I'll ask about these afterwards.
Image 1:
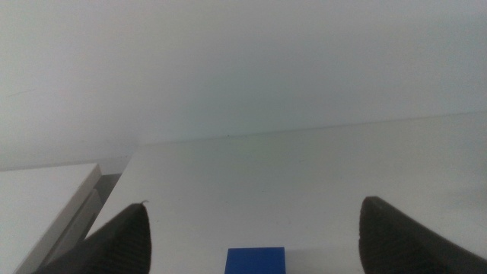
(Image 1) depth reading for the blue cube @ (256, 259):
0.29 meters
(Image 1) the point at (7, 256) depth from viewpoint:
0.41 meters
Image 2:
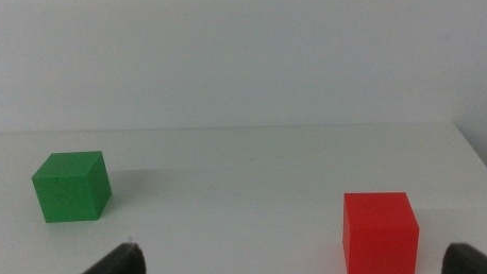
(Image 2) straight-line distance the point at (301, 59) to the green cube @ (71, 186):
0.31 meters
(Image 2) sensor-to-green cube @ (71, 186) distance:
0.46 meters
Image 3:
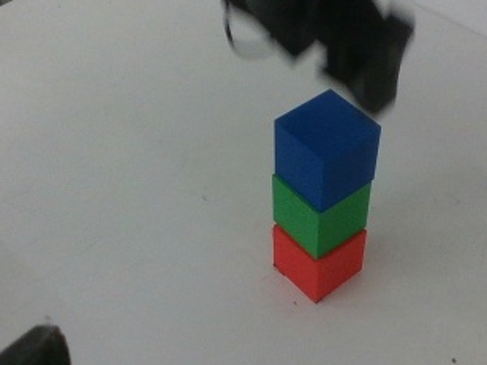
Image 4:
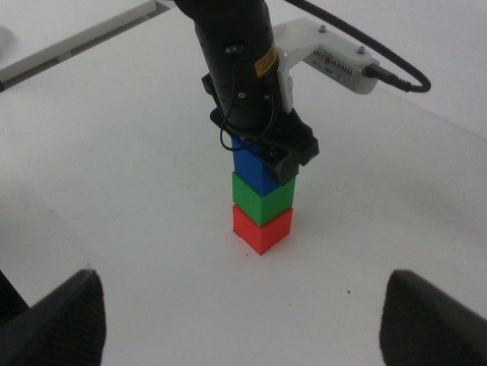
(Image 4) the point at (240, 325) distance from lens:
0.49 meters
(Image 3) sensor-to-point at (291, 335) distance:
0.53 meters
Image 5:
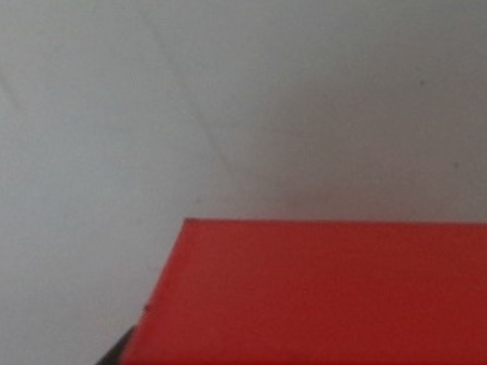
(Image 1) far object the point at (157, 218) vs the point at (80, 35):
the point at (80, 35)
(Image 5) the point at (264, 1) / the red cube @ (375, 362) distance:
0.07 meters
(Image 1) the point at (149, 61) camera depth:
0.58 meters
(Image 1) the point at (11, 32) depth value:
0.56 meters
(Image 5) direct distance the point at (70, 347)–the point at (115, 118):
0.04 meters
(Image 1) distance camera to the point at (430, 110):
0.63 meters
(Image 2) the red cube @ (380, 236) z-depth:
0.34 meters
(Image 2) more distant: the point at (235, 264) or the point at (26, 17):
the point at (26, 17)
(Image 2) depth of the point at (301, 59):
0.60 meters
